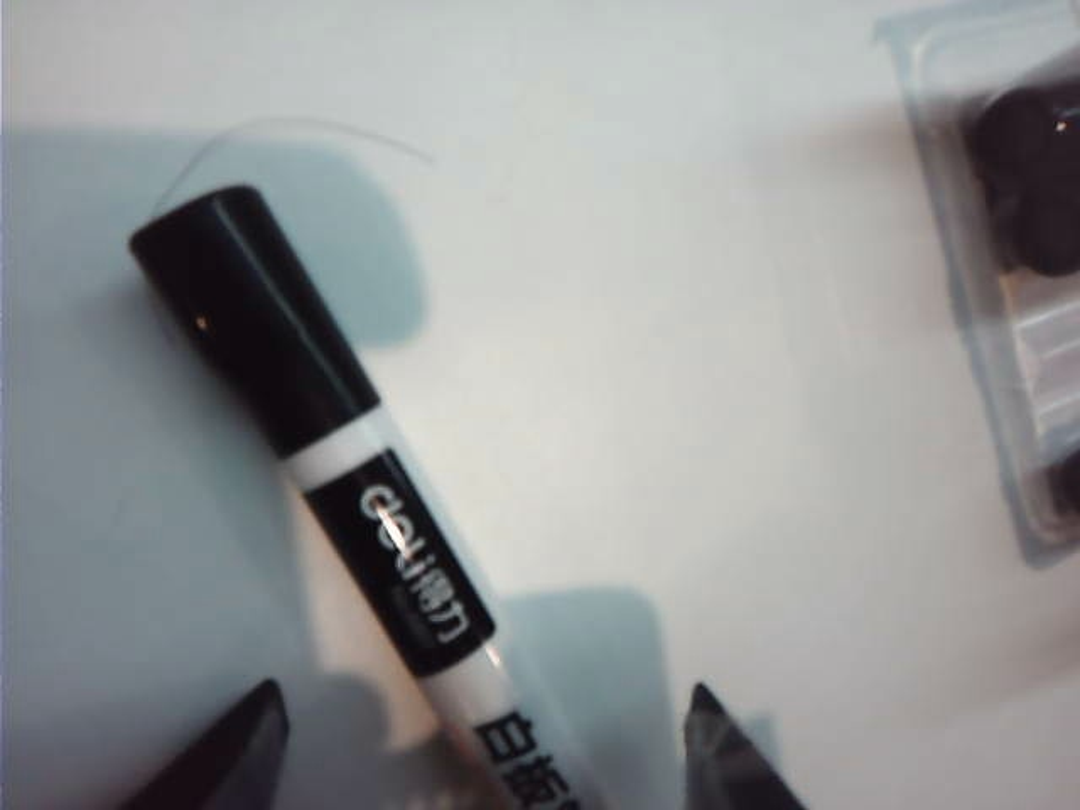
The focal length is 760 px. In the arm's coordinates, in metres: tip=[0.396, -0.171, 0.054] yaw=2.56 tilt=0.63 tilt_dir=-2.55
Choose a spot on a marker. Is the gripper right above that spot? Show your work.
Marker: pixel (220, 260)
Where the gripper would land: (473, 703)
Gap right in the picture ~ -0.032 m
Gap up in the picture ~ 0.053 m
Picture right, in the arm's axes = (cos(yaw), sin(yaw)) = (cos(2.56), sin(2.56)) = (-0.836, 0.549)
Picture up, in the arm's axes = (-sin(yaw), cos(yaw)) = (-0.549, -0.836)
Move = gap right * picture right + gap up * picture up = -0.032 * (-0.836, 0.549) + 0.053 * (-0.549, -0.836) = (-0.002, -0.062) m
Target = tip + move = (0.396, -0.171) + (-0.002, -0.062) = (0.394, -0.233) m
Distance to move = sqrt((-0.002)**2 + (-0.062)**2) = 0.062 m
Lined up (within 0.02 m)? 0.062 >= 0.02, so no
